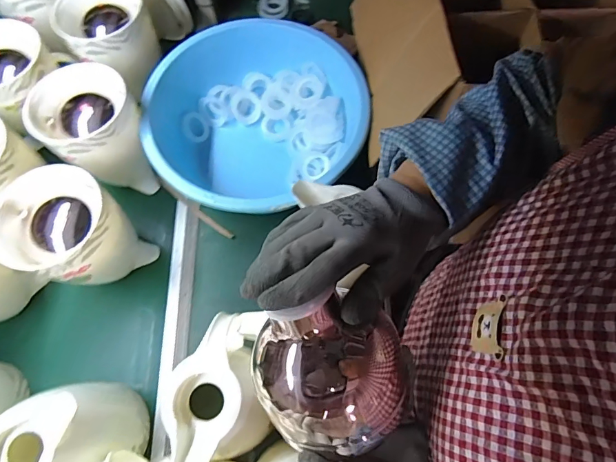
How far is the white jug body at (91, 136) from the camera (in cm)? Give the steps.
Edges: (27, 95), (159, 189)
True size ≈ 28.0 cm
Size in pixels = √((159 - 27)² + (189 - 95)²) = 162 px
Focal length ≈ 400 px
Distance = focal length × true size / size in pixels = 400 × 28.0 / 162 = 69.1 cm
